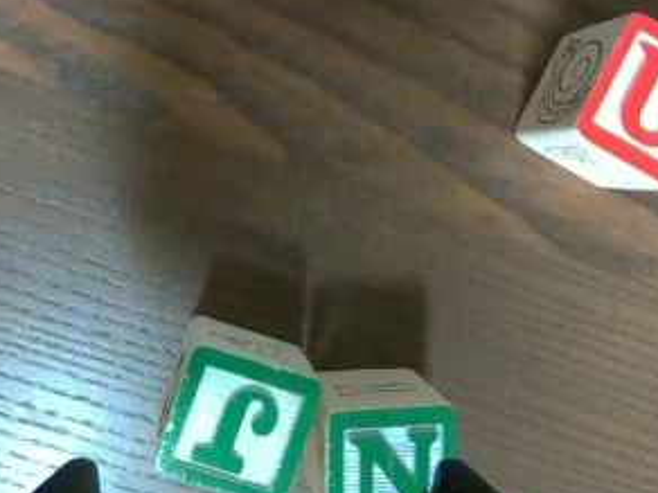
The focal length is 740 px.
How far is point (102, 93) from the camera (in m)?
0.177
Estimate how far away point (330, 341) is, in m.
0.189
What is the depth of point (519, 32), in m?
0.187
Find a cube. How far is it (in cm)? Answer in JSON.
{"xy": [239, 408], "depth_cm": 15.7}
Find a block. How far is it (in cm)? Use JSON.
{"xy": [636, 93], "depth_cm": 16.0}
